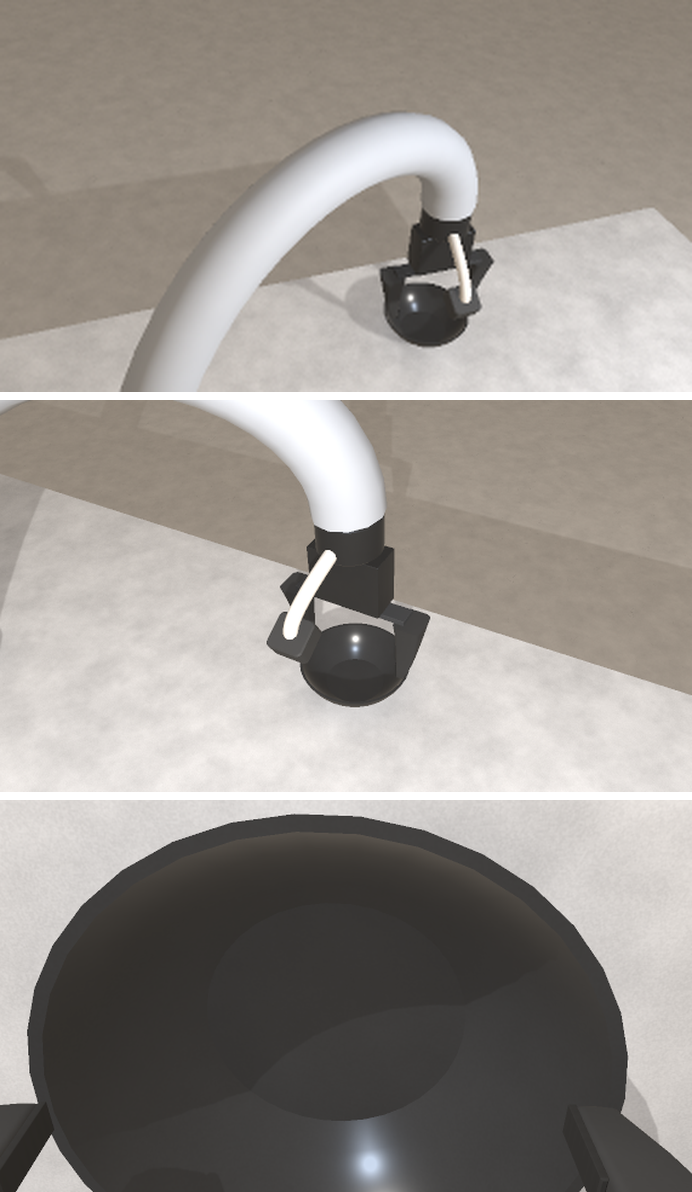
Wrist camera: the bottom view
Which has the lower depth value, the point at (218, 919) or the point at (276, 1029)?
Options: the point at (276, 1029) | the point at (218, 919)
the point at (218, 919)
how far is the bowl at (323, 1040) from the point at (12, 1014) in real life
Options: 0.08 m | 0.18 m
0.08 m
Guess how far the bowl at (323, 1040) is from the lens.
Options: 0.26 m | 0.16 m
0.16 m
